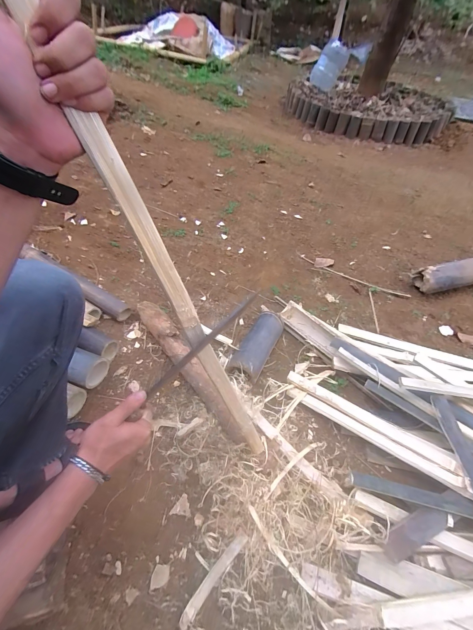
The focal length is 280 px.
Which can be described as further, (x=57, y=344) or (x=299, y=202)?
(x=299, y=202)

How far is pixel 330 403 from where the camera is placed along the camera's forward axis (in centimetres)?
73.3

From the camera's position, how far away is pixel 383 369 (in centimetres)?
78.1

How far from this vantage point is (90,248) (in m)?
1.087

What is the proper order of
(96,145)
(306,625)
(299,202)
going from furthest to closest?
(299,202) > (306,625) > (96,145)

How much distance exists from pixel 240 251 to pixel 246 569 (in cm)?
101.8

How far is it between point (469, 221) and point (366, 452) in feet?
4.923

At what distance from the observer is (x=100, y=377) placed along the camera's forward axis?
0.719 metres

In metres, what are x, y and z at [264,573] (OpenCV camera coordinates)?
(0.054, 0.489, 0.530)

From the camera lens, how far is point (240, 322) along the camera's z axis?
3.076ft

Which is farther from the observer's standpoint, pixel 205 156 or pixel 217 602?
pixel 205 156

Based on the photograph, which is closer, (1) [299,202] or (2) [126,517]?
(2) [126,517]

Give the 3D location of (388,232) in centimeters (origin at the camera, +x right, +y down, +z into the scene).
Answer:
(75.2, -40.9, 138.9)

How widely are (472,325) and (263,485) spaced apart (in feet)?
3.236

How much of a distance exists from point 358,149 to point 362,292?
5.353 feet

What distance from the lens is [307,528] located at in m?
0.572

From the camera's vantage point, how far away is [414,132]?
2.144m

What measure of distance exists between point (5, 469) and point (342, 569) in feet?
2.095

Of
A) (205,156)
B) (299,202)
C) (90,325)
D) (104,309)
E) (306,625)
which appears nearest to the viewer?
(306,625)

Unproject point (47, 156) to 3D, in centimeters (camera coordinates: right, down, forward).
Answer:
(-16.4, -13.8, 24.4)

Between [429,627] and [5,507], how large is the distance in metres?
0.771

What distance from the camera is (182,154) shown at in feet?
5.959

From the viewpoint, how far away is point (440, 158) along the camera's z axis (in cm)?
203.7
